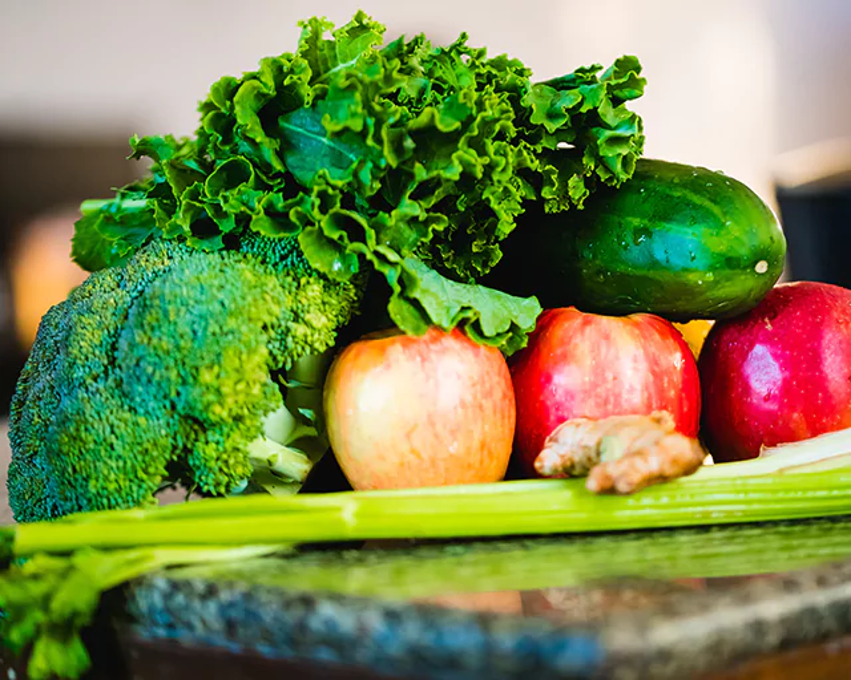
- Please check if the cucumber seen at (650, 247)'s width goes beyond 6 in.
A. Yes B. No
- B
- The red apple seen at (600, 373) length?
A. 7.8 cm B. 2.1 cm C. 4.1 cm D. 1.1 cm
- A
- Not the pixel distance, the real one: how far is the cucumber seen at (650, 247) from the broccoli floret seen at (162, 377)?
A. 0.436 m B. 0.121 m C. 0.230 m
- C
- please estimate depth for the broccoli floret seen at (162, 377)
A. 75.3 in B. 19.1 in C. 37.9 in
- B
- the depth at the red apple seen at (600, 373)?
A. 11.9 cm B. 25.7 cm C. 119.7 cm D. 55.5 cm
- D
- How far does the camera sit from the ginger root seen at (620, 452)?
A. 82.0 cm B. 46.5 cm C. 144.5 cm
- B
